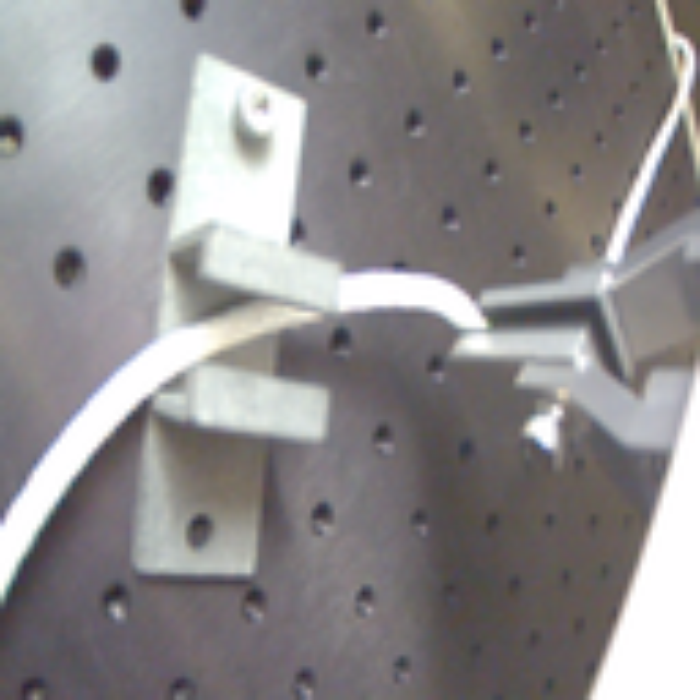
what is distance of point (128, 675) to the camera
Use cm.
roughly 12 cm
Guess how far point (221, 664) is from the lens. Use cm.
roughly 13 cm
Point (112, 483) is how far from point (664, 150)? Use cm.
roughly 30 cm
